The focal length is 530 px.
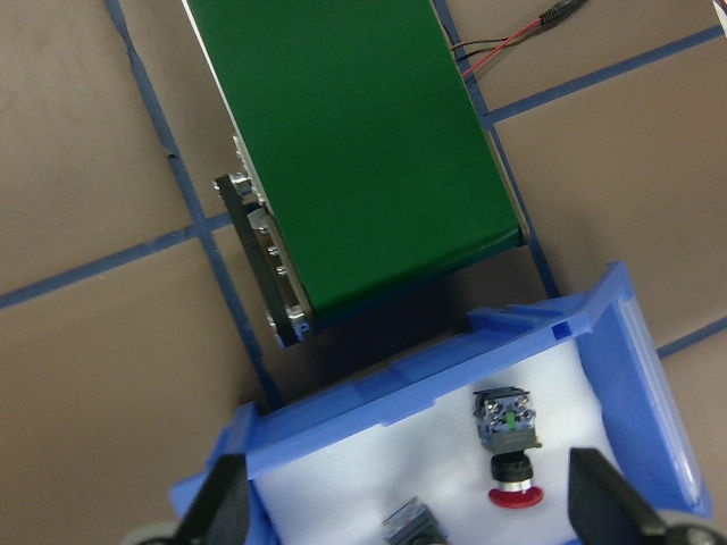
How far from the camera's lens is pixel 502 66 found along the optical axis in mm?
431

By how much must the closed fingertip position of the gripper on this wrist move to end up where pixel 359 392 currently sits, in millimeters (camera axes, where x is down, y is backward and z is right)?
(16, -164, -16)

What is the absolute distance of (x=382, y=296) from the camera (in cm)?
34.4

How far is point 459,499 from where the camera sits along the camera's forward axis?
38.8 cm

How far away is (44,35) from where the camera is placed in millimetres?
385

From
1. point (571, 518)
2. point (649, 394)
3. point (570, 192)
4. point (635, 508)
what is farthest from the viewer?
point (570, 192)

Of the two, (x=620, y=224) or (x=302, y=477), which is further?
(x=620, y=224)

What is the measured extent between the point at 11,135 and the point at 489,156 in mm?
340

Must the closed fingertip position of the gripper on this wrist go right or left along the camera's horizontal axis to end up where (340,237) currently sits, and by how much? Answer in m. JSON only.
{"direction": "left", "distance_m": 0.028}

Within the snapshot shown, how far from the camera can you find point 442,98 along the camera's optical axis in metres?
0.348

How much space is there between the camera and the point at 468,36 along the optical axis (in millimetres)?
428

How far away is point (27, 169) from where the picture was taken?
382 millimetres

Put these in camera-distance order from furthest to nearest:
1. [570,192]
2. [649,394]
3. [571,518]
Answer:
1. [570,192]
2. [649,394]
3. [571,518]

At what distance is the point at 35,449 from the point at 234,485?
331mm

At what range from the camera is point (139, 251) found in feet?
1.284

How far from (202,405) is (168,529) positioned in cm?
9.3

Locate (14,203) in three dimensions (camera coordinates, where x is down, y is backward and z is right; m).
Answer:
(-0.050, -0.380, -0.254)

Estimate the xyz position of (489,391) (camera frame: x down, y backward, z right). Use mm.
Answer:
(87, -389, 90)

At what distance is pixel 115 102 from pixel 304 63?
15.8cm

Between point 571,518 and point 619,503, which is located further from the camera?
point 571,518

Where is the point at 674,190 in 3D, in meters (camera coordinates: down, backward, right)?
(-0.070, -0.448, 0.262)

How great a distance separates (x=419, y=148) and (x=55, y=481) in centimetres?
35.1

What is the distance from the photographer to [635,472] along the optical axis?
1.312 feet

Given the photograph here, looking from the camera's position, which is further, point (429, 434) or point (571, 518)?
point (429, 434)

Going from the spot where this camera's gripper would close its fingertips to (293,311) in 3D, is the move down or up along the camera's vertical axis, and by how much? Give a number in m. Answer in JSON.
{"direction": "up", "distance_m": 0.033}

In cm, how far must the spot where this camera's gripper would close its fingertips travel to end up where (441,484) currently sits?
25.0

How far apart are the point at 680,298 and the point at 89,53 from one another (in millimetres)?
510
